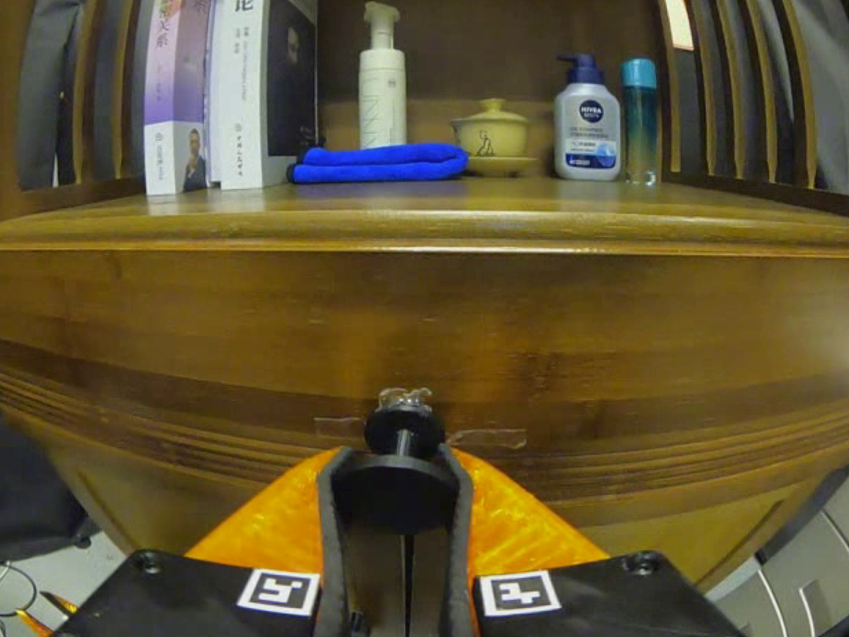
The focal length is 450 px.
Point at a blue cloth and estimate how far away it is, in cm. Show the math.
Position in the image: (429, 160)
Opposite edges: (293, 166), (465, 160)
Size in pixels = sqrt((465 - 293)^2 + (166 - 160)^2) = 172 px
Physical size ≈ 13.4 cm
Depth = focal length * physical size / size in pixels = 450 * 13.4 / 172 = 35.1 cm
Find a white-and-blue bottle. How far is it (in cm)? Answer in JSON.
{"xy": [589, 109], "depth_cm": 36.3}
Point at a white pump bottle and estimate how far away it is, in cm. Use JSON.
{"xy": [379, 61], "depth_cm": 36.6}
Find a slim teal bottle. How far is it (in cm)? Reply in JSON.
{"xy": [637, 71], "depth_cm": 34.8}
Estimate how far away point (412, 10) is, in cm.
43.6
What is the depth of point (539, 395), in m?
0.160
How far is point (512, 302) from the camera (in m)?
0.152
